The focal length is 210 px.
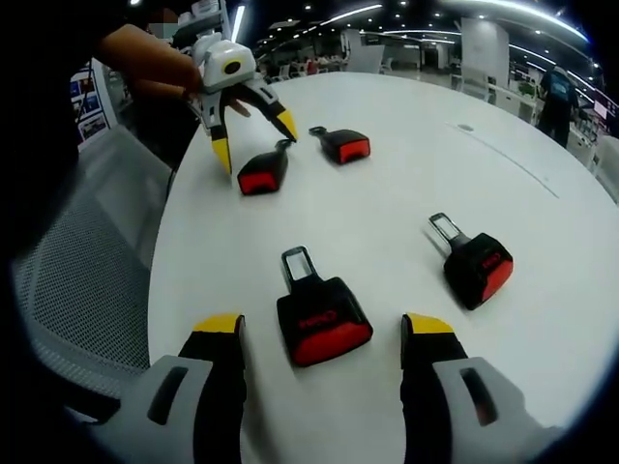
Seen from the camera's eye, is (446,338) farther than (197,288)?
No

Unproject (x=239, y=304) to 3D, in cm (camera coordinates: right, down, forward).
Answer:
(-6.0, 5.9, 14.7)

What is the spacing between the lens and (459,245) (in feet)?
0.423

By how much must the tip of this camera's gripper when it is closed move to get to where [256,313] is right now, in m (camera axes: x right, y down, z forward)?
(-0.048, 0.001, 0.014)

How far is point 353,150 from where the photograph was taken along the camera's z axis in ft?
0.825

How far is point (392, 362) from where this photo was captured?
0.335 ft

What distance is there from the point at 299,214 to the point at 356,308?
12.5cm

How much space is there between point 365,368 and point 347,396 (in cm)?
2.2

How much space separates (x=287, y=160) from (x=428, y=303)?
0.814 ft

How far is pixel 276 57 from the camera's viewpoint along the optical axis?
4110 mm

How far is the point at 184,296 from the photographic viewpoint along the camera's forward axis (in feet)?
0.512

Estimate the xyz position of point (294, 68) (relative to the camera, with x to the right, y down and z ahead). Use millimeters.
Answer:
(-503, -3858, 3762)

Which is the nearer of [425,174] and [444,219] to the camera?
[444,219]

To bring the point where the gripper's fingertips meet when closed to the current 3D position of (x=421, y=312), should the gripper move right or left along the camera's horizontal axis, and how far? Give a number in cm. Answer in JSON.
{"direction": "right", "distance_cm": 7.0}

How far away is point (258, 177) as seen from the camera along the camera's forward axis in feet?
0.740

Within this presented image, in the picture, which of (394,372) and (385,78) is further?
(385,78)

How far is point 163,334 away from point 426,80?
5329 millimetres

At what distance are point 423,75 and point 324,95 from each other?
185.41 inches

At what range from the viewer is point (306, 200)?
8.81 inches

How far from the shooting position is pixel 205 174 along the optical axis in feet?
1.077

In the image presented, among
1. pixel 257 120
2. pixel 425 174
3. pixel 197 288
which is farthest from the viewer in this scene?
pixel 257 120

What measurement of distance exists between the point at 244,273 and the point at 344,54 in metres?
5.919

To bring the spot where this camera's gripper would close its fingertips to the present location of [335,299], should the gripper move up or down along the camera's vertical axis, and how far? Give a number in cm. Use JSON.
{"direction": "up", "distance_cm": 2.3}

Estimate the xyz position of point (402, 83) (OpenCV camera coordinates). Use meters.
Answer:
(0.414, -0.693, 0.725)

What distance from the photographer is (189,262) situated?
18.5cm

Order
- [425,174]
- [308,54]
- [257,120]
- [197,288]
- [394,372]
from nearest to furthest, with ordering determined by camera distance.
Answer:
[394,372]
[197,288]
[425,174]
[257,120]
[308,54]

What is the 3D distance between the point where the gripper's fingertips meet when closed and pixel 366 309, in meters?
0.032
